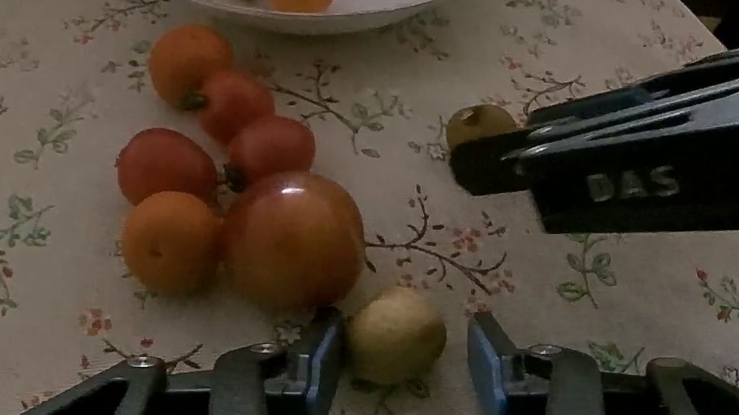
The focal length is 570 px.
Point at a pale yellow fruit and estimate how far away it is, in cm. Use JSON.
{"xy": [395, 336], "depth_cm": 14.5}
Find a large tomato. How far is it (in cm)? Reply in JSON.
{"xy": [294, 240], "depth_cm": 14.9}
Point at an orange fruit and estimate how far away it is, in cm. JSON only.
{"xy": [169, 241], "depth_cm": 15.2}
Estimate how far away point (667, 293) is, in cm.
19.5
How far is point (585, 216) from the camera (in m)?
0.112
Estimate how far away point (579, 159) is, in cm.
10.8
